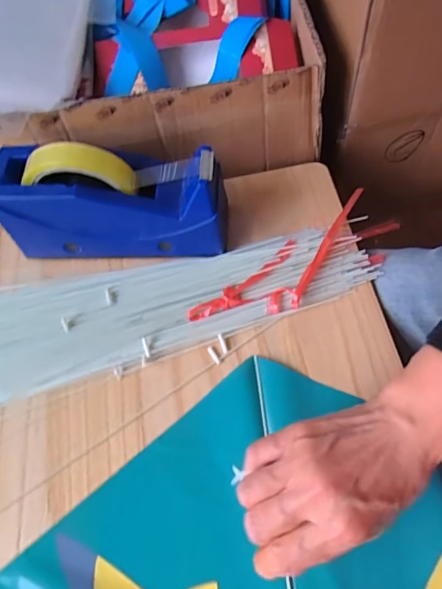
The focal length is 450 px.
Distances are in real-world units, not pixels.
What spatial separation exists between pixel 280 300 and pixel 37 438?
236 millimetres

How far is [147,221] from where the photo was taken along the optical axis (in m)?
0.395

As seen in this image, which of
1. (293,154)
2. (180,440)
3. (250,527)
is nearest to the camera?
(250,527)

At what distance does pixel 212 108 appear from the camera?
42.2 cm

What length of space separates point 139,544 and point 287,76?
0.409 metres

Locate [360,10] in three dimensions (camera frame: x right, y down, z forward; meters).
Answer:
(0.128, -0.259, 0.391)

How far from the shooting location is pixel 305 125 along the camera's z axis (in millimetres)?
456

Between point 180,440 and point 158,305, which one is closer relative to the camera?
point 180,440

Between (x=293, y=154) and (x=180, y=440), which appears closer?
(x=180, y=440)

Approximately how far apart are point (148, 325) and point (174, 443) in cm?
10.3

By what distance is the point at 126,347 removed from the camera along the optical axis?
1.329ft

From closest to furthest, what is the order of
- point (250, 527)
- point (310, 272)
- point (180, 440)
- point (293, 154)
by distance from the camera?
point (250, 527), point (180, 440), point (310, 272), point (293, 154)

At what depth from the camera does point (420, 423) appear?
269 mm

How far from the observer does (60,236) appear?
417mm

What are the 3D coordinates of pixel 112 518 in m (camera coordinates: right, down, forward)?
(-0.081, 0.169, 0.353)

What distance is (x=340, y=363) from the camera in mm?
391

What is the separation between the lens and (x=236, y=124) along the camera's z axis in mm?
441

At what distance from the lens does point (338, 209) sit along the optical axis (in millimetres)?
484

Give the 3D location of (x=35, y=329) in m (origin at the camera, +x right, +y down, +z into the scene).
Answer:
(-0.170, 0.031, 0.421)

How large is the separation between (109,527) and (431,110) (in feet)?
1.701

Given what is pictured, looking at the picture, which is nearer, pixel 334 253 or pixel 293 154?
pixel 334 253

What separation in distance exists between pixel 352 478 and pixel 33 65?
44.0 centimetres

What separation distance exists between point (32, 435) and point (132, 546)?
12.1 centimetres
